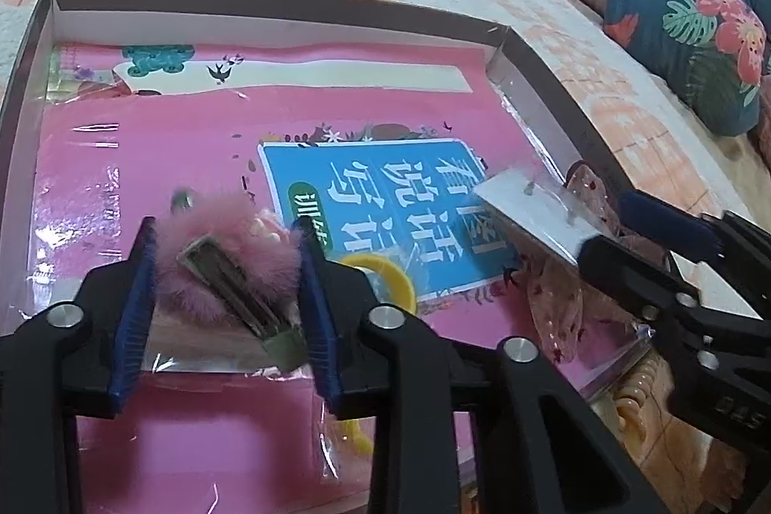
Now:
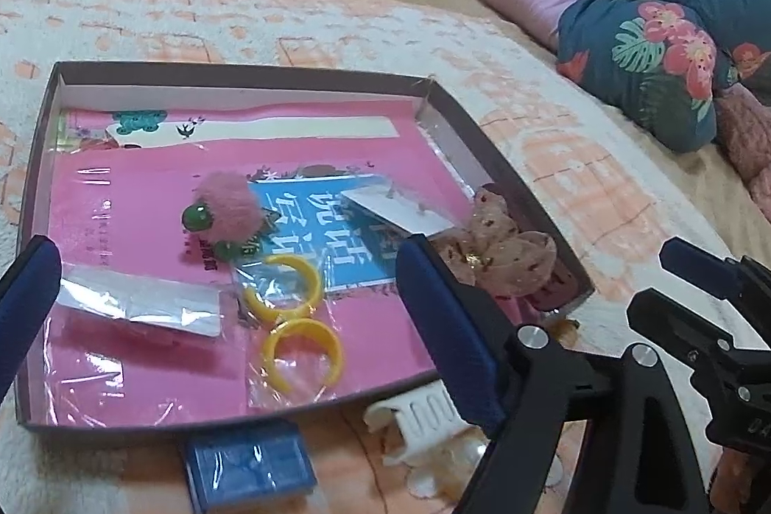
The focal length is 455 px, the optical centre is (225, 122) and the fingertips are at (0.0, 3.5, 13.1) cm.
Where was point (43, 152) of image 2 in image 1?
[25, 101]
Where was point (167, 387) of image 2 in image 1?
[210, 458]
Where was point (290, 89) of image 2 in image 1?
[346, 25]
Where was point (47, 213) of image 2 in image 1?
[30, 191]
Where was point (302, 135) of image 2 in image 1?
[363, 83]
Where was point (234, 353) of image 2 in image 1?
[301, 400]
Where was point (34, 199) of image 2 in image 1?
[7, 171]
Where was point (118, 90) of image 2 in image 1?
[130, 17]
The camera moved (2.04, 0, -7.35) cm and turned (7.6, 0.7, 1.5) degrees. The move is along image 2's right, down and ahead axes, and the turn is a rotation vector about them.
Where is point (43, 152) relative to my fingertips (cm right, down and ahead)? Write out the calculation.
In image 1: (25, 101)
Lens distortion: small
With the camera's turn undone = (25, 101) rotated by (-7.6, -0.7, -1.5) degrees = (18, 167)
Shift in x = 18 - 43 = -25 px
Pixels from centre = 18 - 225 = -207 px
Depth = (focal length * move right - pixels from centre * move ahead) / shift = (455 * 2.04 - (-207) * (-7.35)) / (-25) = (928.2 - 1521.45) / (-25) = -593.25 / (-25) = 23.7 cm
Right of the camera: about -10.0 cm
Down from the camera: about 1.6 cm
Offset = (right, down, depth) - fingertips = (-10.0, 1.6, 23.7) - (0.0, 3.5, 13.1) = (-10.0, -1.9, 10.6) cm
Would the fingertips close on that exact spot? no
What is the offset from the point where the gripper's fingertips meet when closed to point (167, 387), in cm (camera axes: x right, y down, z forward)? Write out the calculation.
In image 1: (210, 458)
Lens distortion: too large to triangulate
Estimated depth: about 16.5 cm
Right of the camera: about -2.4 cm
Down from the camera: about 11.0 cm
Offset = (right, down, depth) - fingertips = (-2.4, 11.0, 16.5) - (0.0, 3.5, 13.1) = (-2.4, 7.5, 3.4) cm
Would the fingertips close on that exact spot? no
